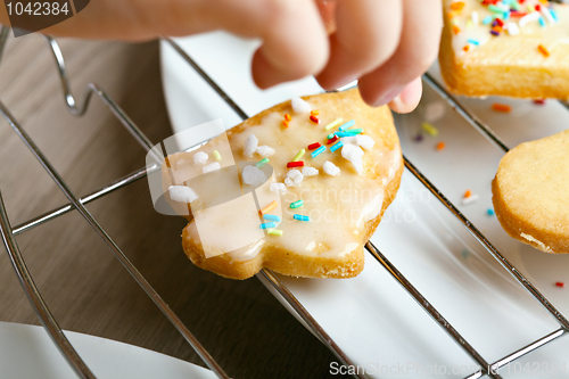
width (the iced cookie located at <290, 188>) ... 5.2 centimetres
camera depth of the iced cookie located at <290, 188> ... 16.8 centimetres
